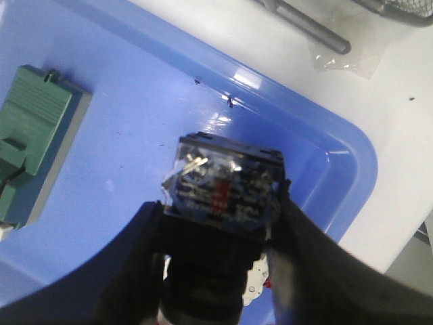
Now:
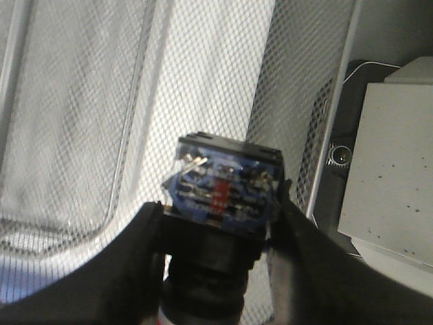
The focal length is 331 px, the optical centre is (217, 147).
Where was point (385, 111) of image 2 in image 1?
out of view
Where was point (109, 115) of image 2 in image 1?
out of view
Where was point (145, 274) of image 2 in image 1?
on the gripper
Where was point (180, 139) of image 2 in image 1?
moved
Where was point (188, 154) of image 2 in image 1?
moved
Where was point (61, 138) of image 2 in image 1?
out of view
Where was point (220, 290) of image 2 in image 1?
moved
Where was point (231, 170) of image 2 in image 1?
moved
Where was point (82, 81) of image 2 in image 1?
out of view
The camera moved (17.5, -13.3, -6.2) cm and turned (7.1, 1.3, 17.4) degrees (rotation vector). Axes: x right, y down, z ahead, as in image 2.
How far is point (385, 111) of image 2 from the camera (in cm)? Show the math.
Same point in image 1: out of view, so can't triangulate
Depth ≈ 81.2 cm
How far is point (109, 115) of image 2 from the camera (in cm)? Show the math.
Same point in image 1: out of view, so can't triangulate
Depth ≈ 29.3 cm
